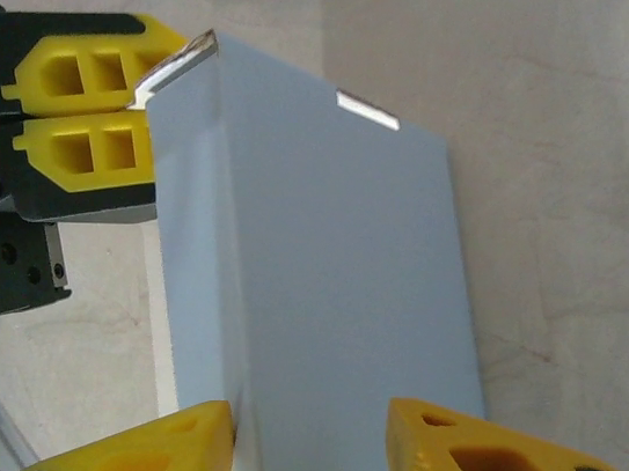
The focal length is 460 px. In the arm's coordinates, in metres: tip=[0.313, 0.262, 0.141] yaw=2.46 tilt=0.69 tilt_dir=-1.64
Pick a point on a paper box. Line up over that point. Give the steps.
Paper box: at (330, 322)
Spot straight below the gripper: (351, 398)
Gap right in the image ≈ -0.006 m
Gap up in the image ≈ 0.020 m
Image right, in the arm's axes = (cos(yaw), sin(yaw)) = (cos(2.46), sin(2.46)) = (-0.777, 0.630)
Image up, in the arm's axes = (-sin(yaw), cos(yaw)) = (-0.630, -0.777)
Move = gap right × image right + gap up × image up = -0.006 × (-0.777, 0.630) + 0.020 × (-0.630, -0.777) = (-0.008, -0.019) m
Target = tip + move = (0.313, 0.262) + (-0.008, -0.019) = (0.305, 0.243) m
Distance to move = √((-0.008)² + (-0.019)²) = 0.021 m
Lined up already (within 0.02 m)? 0.021 ≥ 0.02, so no
